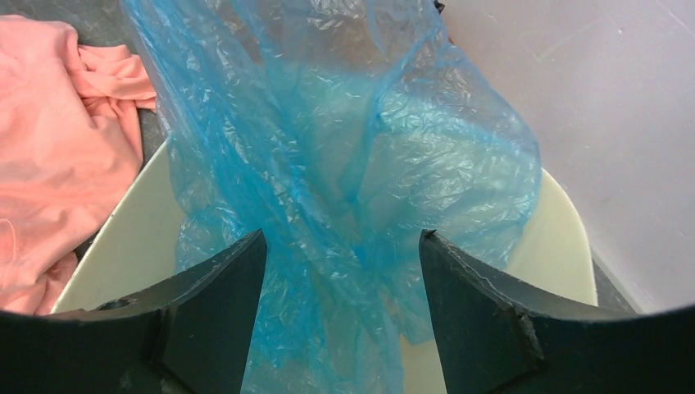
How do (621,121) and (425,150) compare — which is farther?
(621,121)

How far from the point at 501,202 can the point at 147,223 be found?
0.17 meters

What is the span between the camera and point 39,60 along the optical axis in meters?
0.39

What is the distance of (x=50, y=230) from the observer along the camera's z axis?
0.34 metres

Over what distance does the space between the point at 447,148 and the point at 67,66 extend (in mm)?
449

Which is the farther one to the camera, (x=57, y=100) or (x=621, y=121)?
(x=621, y=121)

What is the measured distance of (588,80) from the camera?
0.44 m

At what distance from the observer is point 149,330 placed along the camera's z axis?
0.06 meters

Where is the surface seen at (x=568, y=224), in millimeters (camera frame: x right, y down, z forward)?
(114, 13, 180)

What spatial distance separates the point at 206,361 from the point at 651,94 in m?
0.51

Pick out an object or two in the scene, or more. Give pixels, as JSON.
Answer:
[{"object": "hanging bag", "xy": [344, 180]}]

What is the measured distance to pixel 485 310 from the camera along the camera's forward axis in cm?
8.1

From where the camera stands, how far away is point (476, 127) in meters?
0.18

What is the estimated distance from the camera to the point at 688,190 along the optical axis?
1.320 ft

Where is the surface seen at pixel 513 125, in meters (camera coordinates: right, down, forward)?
(0.085, -0.037, 0.179)

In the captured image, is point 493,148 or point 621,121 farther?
point 621,121

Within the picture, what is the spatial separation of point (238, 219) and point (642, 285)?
573 millimetres

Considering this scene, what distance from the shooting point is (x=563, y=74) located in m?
0.46
